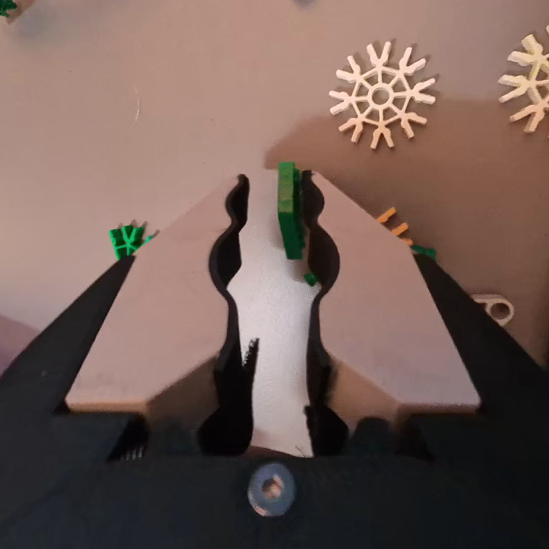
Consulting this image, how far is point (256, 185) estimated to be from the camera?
0.165m

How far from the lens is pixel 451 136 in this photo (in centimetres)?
13.9

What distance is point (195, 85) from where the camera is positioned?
159 mm

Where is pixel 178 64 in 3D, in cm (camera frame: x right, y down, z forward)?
(-4.2, -9.4, 15.9)

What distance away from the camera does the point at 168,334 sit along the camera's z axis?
3.02 inches

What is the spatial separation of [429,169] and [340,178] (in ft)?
0.111

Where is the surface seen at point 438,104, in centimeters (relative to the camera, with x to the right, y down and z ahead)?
(6.1, -6.5, 13.6)

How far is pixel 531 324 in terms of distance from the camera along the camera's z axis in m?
0.151

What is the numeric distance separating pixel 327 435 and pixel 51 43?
0.223 meters

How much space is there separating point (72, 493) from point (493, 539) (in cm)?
5.1

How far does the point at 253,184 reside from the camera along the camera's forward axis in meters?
0.165

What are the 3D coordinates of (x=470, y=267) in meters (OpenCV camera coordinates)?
(0.075, -0.005, 0.151)

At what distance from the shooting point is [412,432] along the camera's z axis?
0.213 feet

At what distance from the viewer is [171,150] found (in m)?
0.171

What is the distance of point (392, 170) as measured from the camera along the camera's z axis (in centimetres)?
14.8
